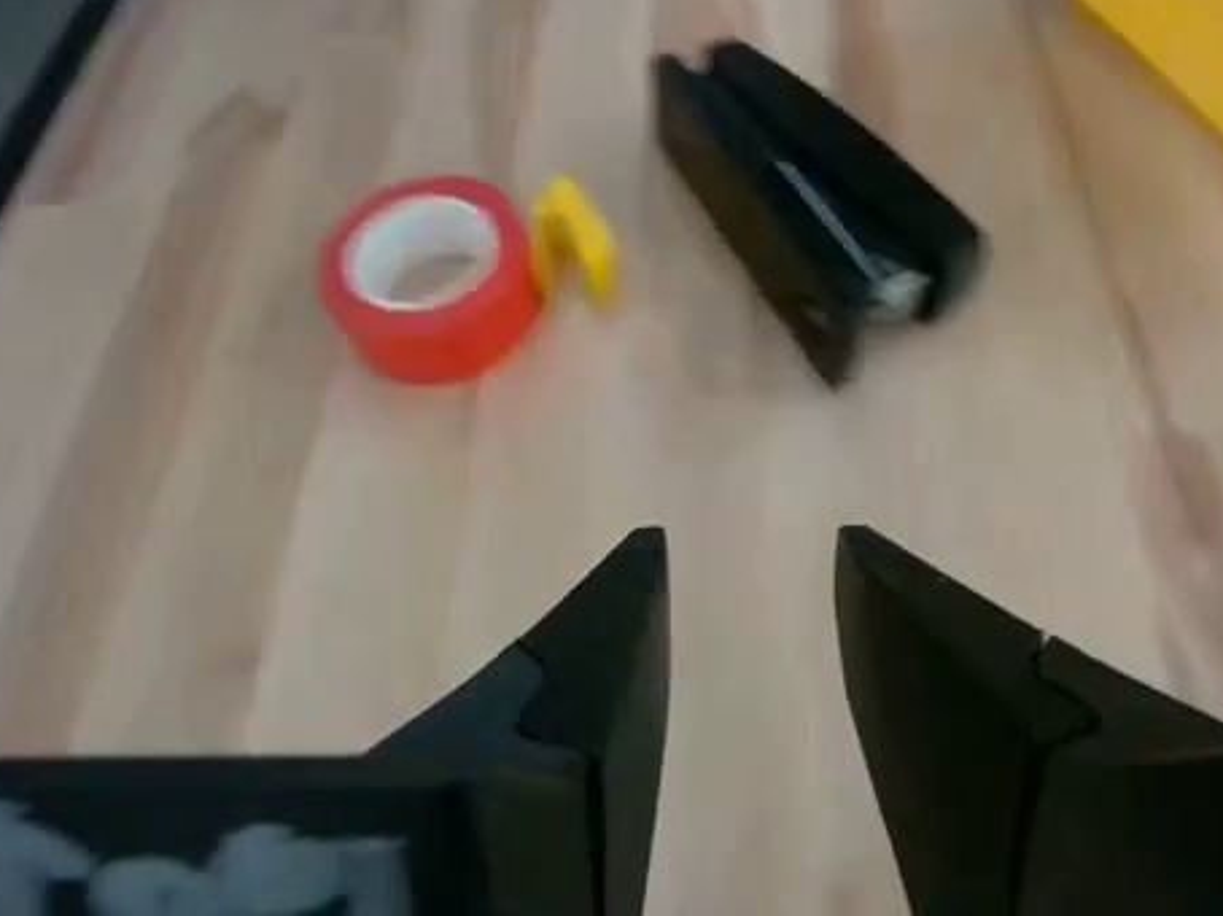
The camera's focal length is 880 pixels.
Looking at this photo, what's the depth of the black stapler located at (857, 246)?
approx. 24.0 centimetres
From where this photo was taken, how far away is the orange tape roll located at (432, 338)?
approx. 24.2 centimetres
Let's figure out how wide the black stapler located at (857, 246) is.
approx. 5.1 centimetres
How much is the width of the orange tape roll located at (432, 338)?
approx. 5.8 centimetres
